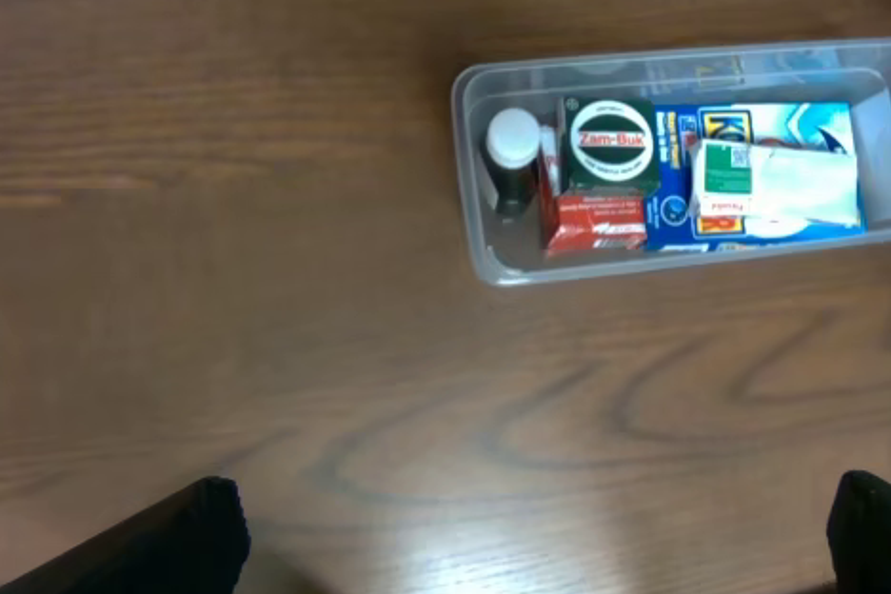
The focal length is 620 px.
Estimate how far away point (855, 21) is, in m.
0.510
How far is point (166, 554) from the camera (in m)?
0.076
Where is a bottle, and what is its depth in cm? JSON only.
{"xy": [511, 138], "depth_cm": 34.4}
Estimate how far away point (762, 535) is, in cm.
46.1
